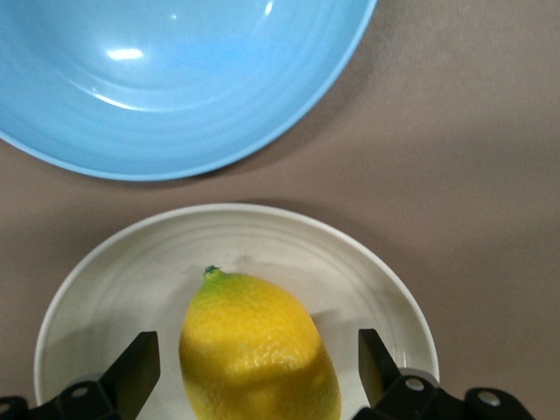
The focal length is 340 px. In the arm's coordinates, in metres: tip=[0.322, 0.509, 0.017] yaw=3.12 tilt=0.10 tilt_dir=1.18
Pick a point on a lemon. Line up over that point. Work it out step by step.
Lemon: pixel (258, 351)
Going straight down, the gripper lands at: (259, 334)
Error right in the image: about 0.003 m
Error up in the image: about 0.015 m (measured parallel to the ground, though from here the point appears below the landing spot)
Image right, in the arm's axes = (cos(yaw), sin(yaw)) = (cos(3.12), sin(3.12)) = (-1.000, 0.022)
Image up, in the arm's axes = (-sin(yaw), cos(yaw)) = (-0.022, -1.000)
Move = error right * image right + error up * image up = 0.003 * (-1.000, 0.022) + 0.015 * (-0.022, -1.000) = (-0.003, -0.015) m
Goal = tip + move = (0.322, 0.509) + (-0.003, -0.015) = (0.319, 0.494) m
Distance to move = sqrt((-0.003)^2 + (-0.015)^2) = 0.015 m
Lined up before moving (within 0.02 m)? 0.015 < 0.02, so yes
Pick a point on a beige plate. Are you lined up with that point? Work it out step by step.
Beige plate: pixel (376, 280)
Going straight down, the gripper lands at: (259, 334)
Error right in the image: about 0.054 m
Error up in the image: about 0.028 m
Image right, in the arm's axes = (cos(yaw), sin(yaw)) = (cos(3.12), sin(3.12)) = (-1.000, 0.022)
Image up, in the arm's axes = (-sin(yaw), cos(yaw)) = (-0.022, -1.000)
Move = error right * image right + error up * image up = 0.054 * (-1.000, 0.022) + 0.028 * (-0.022, -1.000) = (-0.055, -0.027) m
Goal = tip + move = (0.322, 0.509) + (-0.055, -0.027) = (0.267, 0.482) m
Distance to move = sqrt((-0.055)^2 + (-0.027)^2) = 0.061 m
Lined up (within 0.02 m)? 0.061 >= 0.02, so no
